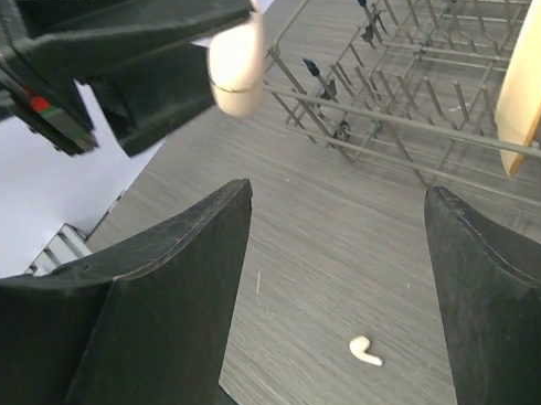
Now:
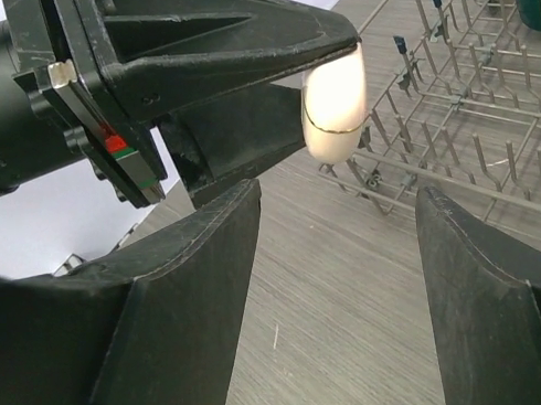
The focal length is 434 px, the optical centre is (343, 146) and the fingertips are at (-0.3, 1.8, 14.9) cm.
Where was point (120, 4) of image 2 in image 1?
out of view
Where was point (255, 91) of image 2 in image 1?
[178, 52]
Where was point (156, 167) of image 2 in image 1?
[81, 121]
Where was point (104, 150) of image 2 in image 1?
[31, 109]
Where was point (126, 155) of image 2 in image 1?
[52, 113]
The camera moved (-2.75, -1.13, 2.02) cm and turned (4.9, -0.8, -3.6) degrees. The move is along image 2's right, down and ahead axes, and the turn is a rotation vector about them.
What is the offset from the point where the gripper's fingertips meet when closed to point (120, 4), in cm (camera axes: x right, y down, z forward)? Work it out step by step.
Match in image 1: out of view, so can't triangulate
Estimated depth ≈ 14.4 cm
Right of the camera = (x - centre x) * depth / focal length = (120 - 343) * 14.4 / 434 = -7.4 cm
Down from the camera = (y - centre y) * depth / focal length = (4 - 146) * 14.4 / 434 = -4.7 cm
From the fingertips = (right, down, depth) - fingertips = (-7.4, -4.7, 14.4) - (-0.3, 1.8, 14.9) = (-7.1, -6.5, -0.5) cm
Between the fingers? no
